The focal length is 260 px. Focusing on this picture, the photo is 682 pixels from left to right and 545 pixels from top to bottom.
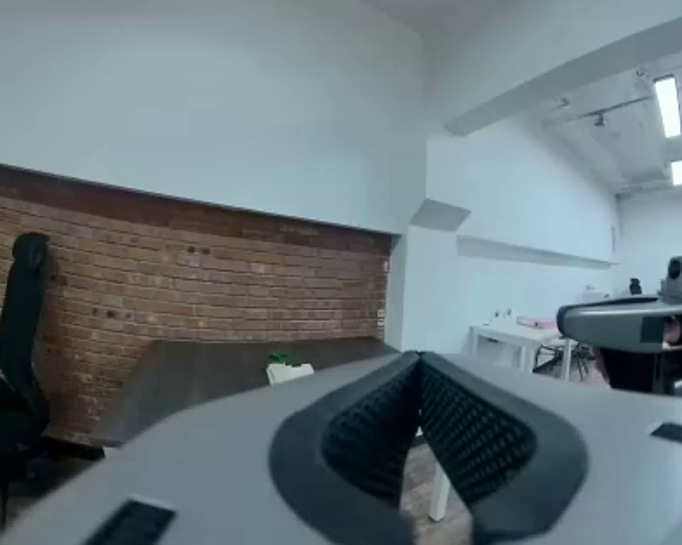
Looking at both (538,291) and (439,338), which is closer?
(439,338)

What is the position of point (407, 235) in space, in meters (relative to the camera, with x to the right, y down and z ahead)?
(0.397, -0.215, 1.533)

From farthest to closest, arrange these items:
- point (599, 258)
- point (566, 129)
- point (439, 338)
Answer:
1. point (599, 258)
2. point (566, 129)
3. point (439, 338)

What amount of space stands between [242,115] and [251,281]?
2.754 ft

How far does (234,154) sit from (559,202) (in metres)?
3.376

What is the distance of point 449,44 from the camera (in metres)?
1.290

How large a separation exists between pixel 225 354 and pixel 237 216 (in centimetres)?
66.9

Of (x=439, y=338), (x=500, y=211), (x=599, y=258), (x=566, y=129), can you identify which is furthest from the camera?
(x=599, y=258)

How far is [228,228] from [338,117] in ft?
2.813

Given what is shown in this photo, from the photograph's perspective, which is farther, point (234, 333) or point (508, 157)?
point (508, 157)

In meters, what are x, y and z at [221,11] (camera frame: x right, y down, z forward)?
(-0.785, -1.383, 1.044)

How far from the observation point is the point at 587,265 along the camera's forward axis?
9.895ft

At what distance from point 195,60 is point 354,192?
1.115 m

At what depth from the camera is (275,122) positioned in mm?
1248

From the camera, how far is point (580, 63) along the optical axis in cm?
59.2

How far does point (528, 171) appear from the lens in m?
2.102

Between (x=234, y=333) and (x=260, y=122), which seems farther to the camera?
(x=234, y=333)

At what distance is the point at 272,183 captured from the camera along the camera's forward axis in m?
1.283

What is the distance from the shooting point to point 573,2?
492mm

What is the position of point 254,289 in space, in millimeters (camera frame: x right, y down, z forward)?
(-454, 97, 1430)

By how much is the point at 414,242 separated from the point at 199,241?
1.188 metres

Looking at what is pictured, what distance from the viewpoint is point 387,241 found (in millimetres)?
1699

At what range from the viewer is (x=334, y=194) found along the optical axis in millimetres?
1405
